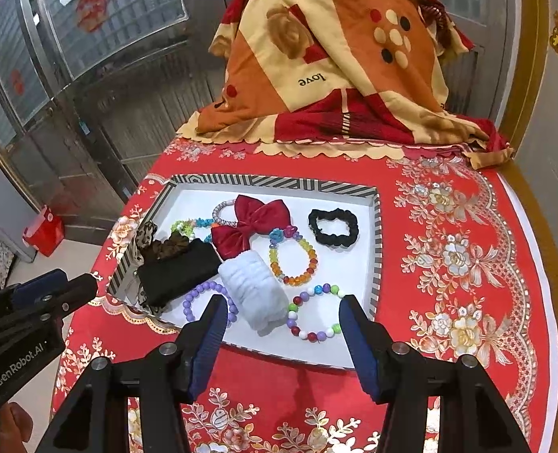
viewer distance to the white scrunchie near (x=255, y=290) (inches): 9.3
pixel (x=71, y=185) range from camera (inches): 45.8
pixel (x=310, y=313) vs pixel (x=353, y=248) nearer: pixel (x=310, y=313)
pixel (x=217, y=324) z distance from camera (inches): 4.0
est. distance the white scrunchie near (x=255, y=290) to pixel (x=310, y=313) (inches): 2.7
